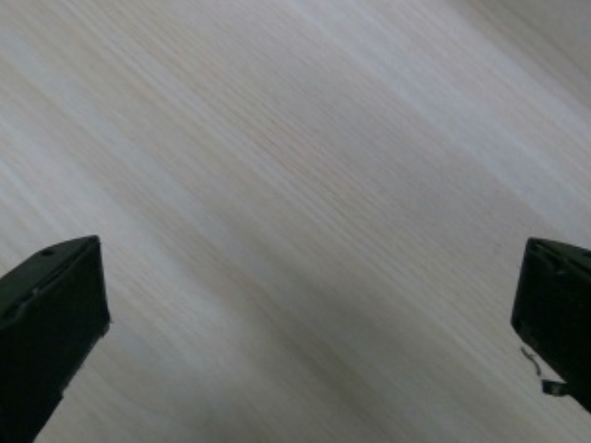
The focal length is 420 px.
**Under 31 centimetres from the camera, the point at <549, 409>?**
Yes.

**Range to the point at <139, 395>? Reply in plain English.**
It's about 14.3 centimetres away.

**Please estimate how far the point at <151, 343> lies from the point at <509, 359>. Reply in plain English.**
My estimate is 12.2 centimetres.

**Less than 20 centimetres between the lens and the point at <509, 359>?**
Yes.

**I need to know: is the point at <218, 420> over 27 centimetres from the camera?**
No.

**If you measured straight from the point at <214, 183> to the point at <549, 409> with a ruler, what would you get? Reply in plain English.**
Looks like 13.6 centimetres.

**Compute the depth of the point at <151, 343> in camera coordinates. Reply in plain English.**
Around 14.4 centimetres.

